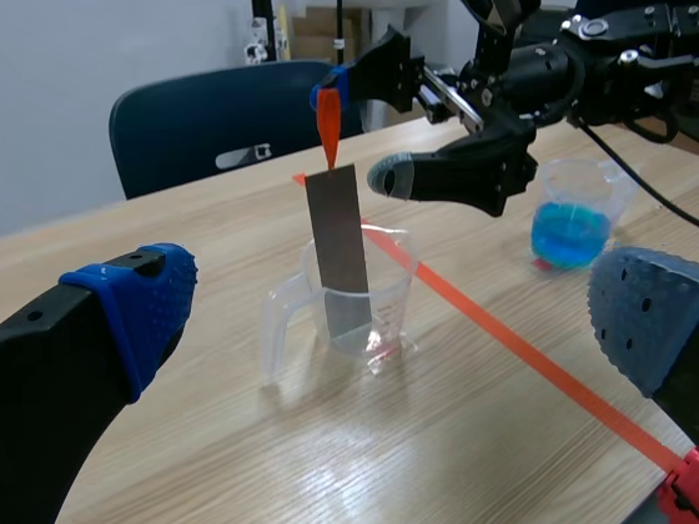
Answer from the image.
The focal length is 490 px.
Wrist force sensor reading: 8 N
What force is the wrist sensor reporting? 8 N
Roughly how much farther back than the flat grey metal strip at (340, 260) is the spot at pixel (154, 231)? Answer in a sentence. Seen from the camera, the spot at pixel (154, 231) lies further off than the flat grey metal strip at (340, 260) by about 0.166 m.
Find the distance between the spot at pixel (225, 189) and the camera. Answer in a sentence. The spot at pixel (225, 189) is at a depth of 0.662 m.
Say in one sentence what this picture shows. It shows a robot workspace where a black gripper is beside a flat strip standing in a clear jug on a wooden table.
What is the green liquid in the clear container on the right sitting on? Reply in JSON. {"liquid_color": "blue", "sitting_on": "wooden table", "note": "the liquid is blue, not green"}
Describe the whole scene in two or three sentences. A black robot arm is near a light wooden table, with a flat grey strip standing in a clear plastic jug below an orange tip on its gripper. Another clear container holding blue liquid sits to the right, and an orange line runs across the tabletop. A dark chair and a pale wall are in the background, and gripper fingers with blue and grey-blue covers show at the left and right edges.
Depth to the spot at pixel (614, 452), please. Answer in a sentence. From the viewpoint of this photo, the spot at pixel (614, 452) is 0.351 m away.
